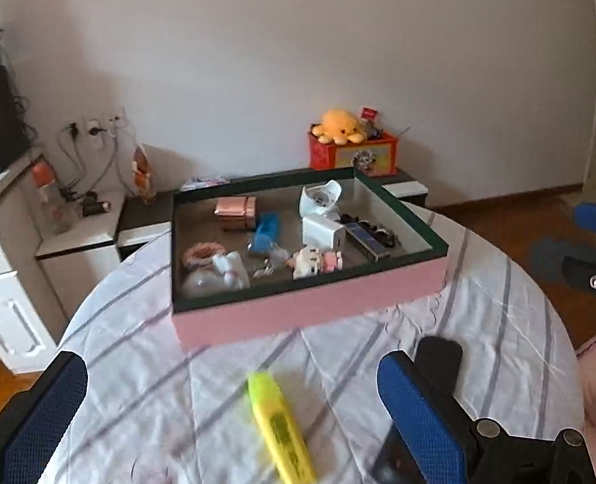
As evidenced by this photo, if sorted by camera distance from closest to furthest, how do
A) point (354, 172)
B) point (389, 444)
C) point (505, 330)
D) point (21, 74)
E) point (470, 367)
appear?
1. point (389, 444)
2. point (470, 367)
3. point (505, 330)
4. point (354, 172)
5. point (21, 74)

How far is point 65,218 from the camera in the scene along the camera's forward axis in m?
1.041

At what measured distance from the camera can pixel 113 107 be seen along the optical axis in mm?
1143

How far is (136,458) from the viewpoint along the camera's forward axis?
0.673 feet

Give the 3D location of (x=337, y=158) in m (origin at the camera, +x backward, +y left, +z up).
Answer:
(-1.330, -0.157, 0.320)

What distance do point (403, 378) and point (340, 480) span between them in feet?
0.536

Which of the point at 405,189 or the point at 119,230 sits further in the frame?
the point at 405,189

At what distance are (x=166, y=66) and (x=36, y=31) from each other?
1.827 ft

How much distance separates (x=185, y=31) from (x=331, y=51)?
59.9 centimetres

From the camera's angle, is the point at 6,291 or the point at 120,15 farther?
the point at 120,15

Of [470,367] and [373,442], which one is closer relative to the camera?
[373,442]

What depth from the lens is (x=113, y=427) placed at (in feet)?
0.735

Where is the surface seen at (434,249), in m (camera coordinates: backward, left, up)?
(-0.344, -0.142, -0.006)

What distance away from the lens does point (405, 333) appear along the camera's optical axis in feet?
1.057

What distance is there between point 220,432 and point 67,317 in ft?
3.932

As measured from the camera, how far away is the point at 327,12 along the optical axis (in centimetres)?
123.4

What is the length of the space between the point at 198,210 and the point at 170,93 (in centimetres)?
95.0

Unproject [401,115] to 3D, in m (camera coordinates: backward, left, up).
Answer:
(-1.567, -0.514, 0.600)

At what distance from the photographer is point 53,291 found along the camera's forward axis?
3.377 feet

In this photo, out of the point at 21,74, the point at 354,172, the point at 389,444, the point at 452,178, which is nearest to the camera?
the point at 389,444

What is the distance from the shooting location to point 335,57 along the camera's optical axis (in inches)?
52.70

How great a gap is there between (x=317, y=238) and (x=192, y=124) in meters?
1.073

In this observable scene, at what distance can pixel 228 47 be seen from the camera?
3.886 feet
